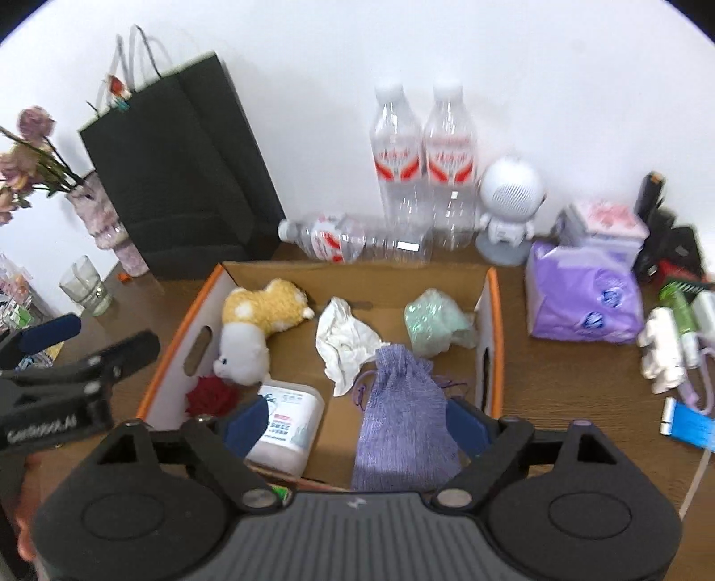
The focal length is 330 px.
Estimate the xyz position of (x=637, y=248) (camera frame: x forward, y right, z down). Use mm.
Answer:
(307, 362, -95)

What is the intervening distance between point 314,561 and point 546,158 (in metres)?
0.464

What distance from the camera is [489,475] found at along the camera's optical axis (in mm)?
63

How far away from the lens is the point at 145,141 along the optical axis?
319 mm

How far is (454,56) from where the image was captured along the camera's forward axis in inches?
10.77

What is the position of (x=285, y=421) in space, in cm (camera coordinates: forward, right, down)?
(27.9, -6.3, 8.7)

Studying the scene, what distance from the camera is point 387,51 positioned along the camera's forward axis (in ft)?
0.940

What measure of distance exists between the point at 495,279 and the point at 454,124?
180 millimetres

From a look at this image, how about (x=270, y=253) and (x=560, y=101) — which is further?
(x=270, y=253)

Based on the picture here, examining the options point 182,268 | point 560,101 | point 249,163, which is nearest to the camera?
point 560,101

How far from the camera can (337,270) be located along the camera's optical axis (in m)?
0.363

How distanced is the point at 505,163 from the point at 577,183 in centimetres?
12.4

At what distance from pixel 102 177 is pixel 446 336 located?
553 millimetres

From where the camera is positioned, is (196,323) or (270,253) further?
(270,253)

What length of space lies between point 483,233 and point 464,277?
14.8 centimetres

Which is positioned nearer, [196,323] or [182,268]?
[196,323]

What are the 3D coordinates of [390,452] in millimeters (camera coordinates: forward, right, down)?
(256, 27, 106)

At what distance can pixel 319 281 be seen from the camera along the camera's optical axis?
0.383 m

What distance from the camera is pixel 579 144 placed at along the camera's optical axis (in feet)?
1.007

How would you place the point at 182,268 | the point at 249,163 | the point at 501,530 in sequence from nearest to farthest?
1. the point at 501,530
2. the point at 249,163
3. the point at 182,268

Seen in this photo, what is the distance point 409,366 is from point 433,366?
0.048 m

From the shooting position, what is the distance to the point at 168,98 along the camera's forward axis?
10.45 inches

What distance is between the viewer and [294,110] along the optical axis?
373mm
